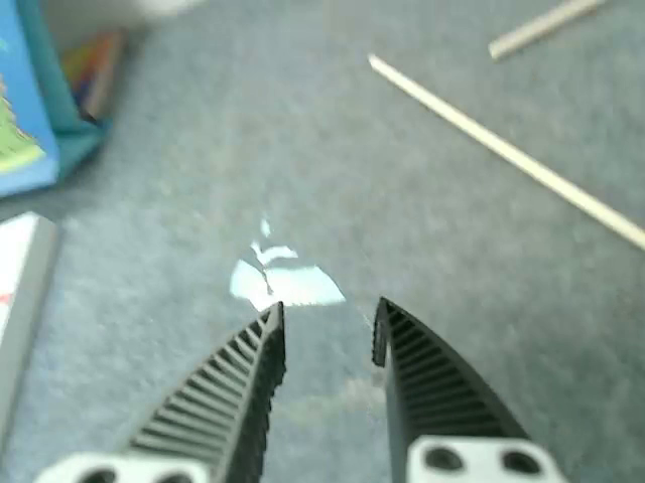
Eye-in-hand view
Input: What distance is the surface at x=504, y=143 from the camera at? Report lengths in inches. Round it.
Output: 9
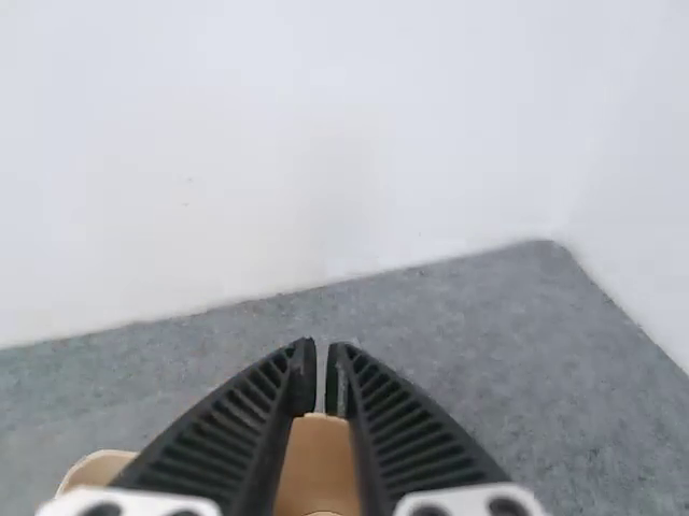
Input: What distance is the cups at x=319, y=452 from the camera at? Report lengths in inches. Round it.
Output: 9
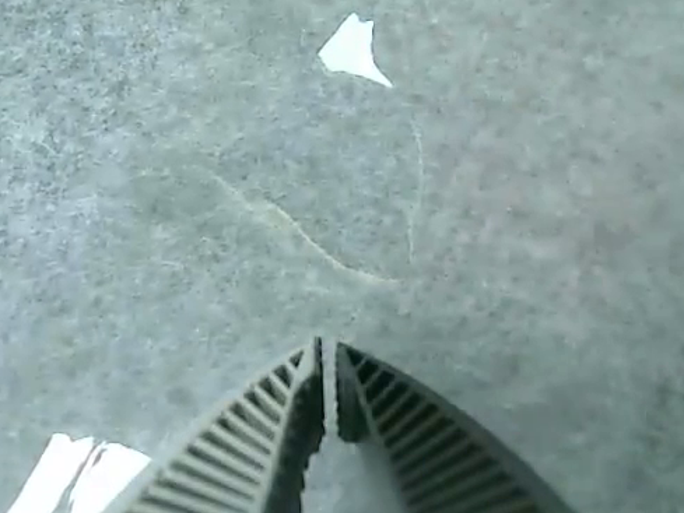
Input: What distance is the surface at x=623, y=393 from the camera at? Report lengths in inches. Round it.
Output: 5
